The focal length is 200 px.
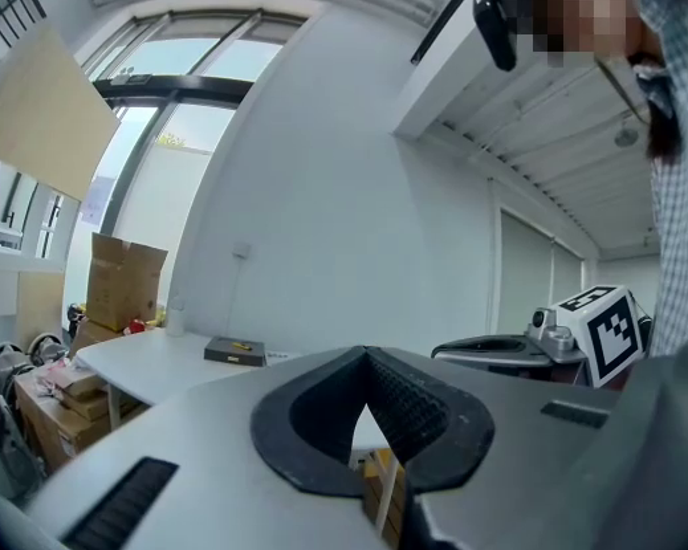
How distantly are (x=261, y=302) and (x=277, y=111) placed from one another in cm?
130.3

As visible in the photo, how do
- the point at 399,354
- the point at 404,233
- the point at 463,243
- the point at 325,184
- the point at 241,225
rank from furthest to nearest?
the point at 463,243
the point at 404,233
the point at 325,184
the point at 241,225
the point at 399,354

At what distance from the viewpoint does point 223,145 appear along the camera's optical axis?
3.375 ft

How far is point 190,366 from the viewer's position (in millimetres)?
612

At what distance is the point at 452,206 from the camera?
4.742 feet

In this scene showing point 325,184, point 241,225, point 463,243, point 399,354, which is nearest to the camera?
point 399,354

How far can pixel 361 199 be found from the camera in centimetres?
124.9

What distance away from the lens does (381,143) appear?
130.4 cm

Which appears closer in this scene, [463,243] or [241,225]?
[241,225]

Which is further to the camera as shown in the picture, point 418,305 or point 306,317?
point 418,305

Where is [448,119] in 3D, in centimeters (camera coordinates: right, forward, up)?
(91.0, 130.6, 135.0)

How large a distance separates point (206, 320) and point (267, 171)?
945mm

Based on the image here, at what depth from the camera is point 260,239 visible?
110.1 centimetres

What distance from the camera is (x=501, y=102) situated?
3.038 feet

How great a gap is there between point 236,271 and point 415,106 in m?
1.594

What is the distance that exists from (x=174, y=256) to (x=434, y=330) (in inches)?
77.16

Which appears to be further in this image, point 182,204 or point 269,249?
point 182,204

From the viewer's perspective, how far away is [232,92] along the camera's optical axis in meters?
1.253

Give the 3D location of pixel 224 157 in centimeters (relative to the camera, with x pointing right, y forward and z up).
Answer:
(-76.5, 103.5, 71.6)

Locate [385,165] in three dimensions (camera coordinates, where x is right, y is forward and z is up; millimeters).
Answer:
(294, 1304, 801)

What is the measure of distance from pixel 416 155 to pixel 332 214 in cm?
89.8

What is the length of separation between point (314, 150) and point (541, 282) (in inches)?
127.39

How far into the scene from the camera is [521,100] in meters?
0.820
